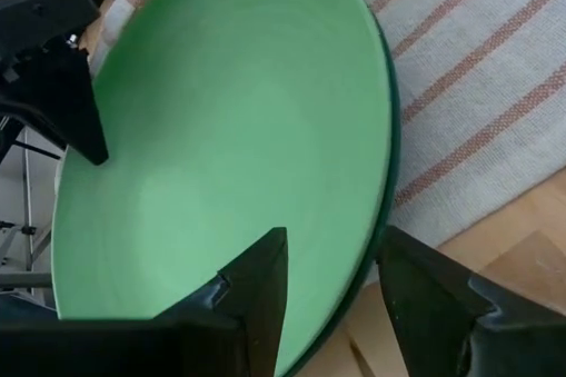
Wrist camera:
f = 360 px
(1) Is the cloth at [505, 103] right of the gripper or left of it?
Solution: Right
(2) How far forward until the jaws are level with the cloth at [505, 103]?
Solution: 5.2 cm
